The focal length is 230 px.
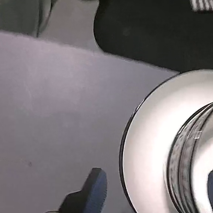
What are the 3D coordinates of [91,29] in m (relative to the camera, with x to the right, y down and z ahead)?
(-0.074, -0.342, 0.981)

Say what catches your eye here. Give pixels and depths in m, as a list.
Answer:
- white plate [149,131]: 0.187 m
- black office chair [179,19]: 0.501 m
- grey table [8,123]: 0.236 m

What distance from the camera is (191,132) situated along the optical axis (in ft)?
0.414

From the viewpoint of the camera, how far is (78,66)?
251 mm

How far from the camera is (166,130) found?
0.192 meters

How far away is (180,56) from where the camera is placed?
484 millimetres

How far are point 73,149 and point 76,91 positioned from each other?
0.060 m

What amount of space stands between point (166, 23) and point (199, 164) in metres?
0.424

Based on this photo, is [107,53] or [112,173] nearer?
[112,173]

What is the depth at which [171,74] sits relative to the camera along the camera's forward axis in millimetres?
253

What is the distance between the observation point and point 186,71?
479mm

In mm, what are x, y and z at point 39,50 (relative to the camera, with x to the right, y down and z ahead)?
(-80, -64, 252)

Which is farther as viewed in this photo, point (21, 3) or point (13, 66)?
point (21, 3)

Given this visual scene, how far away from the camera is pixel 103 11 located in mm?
502

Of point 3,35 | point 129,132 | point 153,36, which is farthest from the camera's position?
point 153,36

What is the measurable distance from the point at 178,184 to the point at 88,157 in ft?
0.399

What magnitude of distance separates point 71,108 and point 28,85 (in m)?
0.056

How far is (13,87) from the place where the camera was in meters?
0.243
